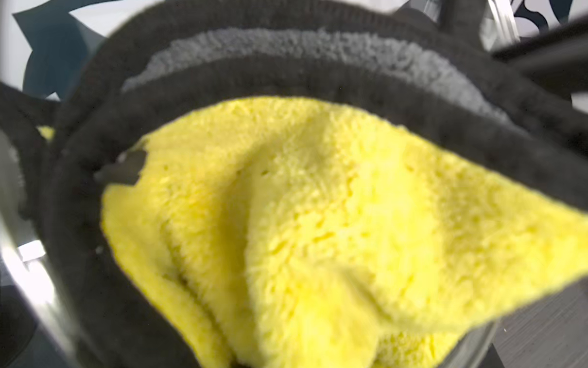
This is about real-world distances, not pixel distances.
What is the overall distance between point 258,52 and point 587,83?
72mm

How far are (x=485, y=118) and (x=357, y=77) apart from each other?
0.075 feet

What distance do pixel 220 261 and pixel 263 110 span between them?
0.04 meters

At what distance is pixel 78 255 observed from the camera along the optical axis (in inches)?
3.04

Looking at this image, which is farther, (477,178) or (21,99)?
(21,99)

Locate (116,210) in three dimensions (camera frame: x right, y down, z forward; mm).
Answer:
(-42, 5, 77)

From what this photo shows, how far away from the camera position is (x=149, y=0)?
16.46 inches

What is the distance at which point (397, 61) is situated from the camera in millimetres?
60

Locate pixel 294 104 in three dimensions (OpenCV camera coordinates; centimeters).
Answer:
(0.0, -1.5, 6.3)

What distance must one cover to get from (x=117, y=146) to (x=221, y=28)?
0.03 meters

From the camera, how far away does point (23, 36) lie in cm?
38.1

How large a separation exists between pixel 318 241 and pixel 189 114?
0.04 metres

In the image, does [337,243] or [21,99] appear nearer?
[337,243]

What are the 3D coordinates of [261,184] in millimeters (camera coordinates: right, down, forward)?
(-7, 0, 67)

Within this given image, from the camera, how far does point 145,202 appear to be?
0.08 meters

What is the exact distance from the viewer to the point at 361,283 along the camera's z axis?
0.06 m

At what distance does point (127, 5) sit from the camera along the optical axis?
0.41 meters

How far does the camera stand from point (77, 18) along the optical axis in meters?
0.39

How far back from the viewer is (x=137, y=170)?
0.242 feet

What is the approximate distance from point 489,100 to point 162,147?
2.65 inches

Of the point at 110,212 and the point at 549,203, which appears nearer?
the point at 549,203
